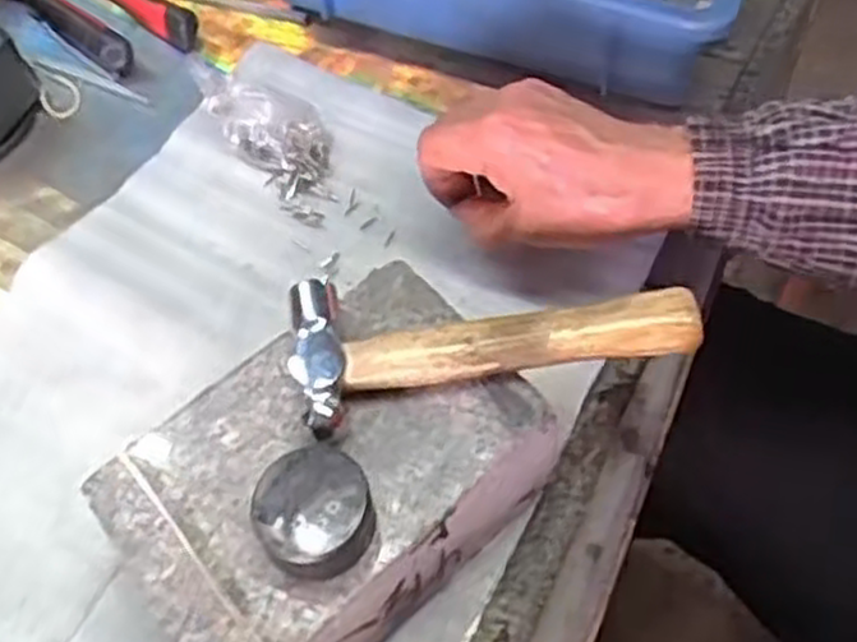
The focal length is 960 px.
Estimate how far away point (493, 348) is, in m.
0.35
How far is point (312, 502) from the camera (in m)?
0.30
